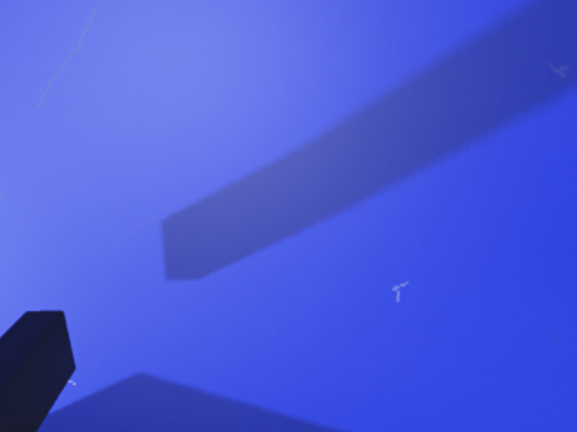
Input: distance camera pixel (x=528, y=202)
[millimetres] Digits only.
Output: 123
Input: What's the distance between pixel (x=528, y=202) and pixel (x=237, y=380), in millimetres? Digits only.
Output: 70
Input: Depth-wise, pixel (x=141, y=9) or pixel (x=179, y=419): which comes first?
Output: pixel (x=141, y=9)
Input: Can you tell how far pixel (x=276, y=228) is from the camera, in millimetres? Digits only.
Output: 128
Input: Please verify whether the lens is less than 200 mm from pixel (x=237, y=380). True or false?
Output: true
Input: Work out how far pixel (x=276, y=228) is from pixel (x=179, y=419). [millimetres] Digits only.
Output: 50
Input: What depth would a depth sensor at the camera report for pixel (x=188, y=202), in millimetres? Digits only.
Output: 128
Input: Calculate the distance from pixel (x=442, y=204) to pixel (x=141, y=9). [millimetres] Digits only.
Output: 65
